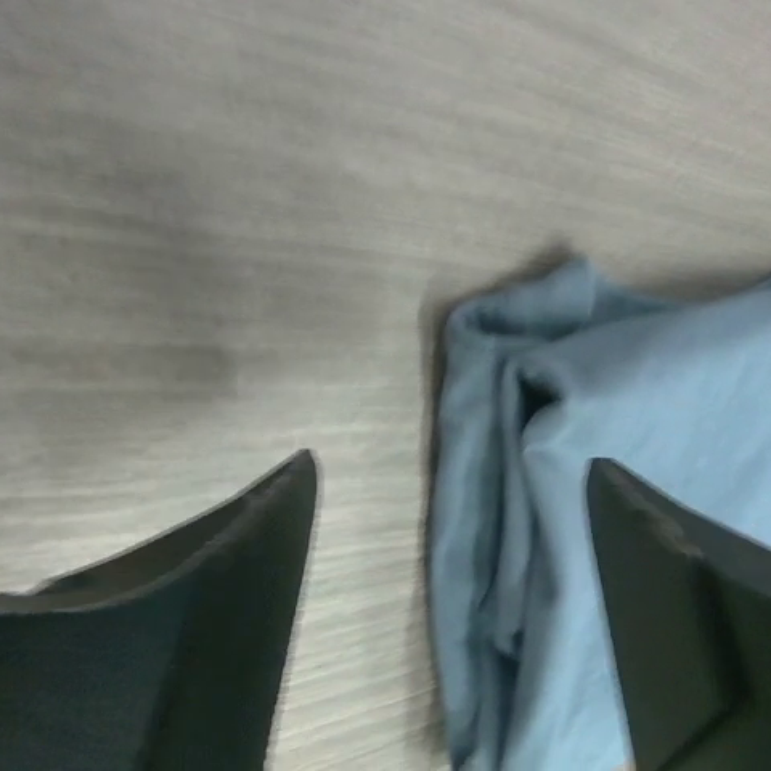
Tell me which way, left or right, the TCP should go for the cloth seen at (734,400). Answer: Right.
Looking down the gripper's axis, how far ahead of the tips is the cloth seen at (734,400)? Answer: 6.7 cm.
